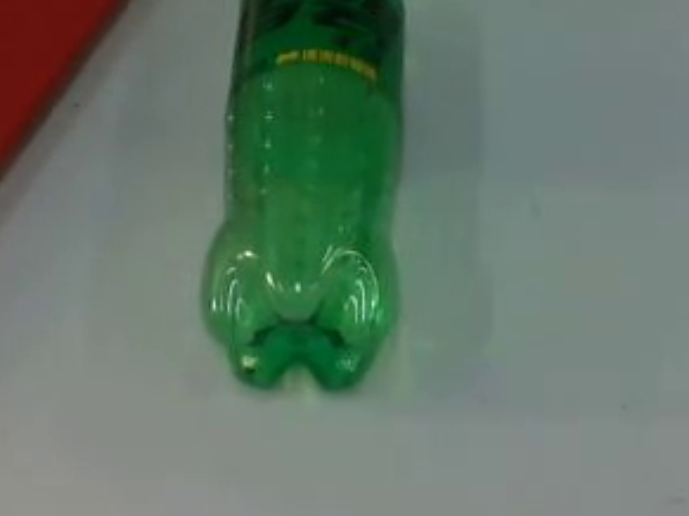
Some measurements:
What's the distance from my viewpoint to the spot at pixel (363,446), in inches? About 17.9 in.
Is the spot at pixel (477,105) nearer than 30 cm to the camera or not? No.
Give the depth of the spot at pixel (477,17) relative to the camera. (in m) About 0.582 m.
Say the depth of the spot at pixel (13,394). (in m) About 0.479 m.
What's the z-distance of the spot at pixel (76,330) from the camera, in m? About 0.494 m.
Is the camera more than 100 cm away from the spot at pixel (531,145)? No.
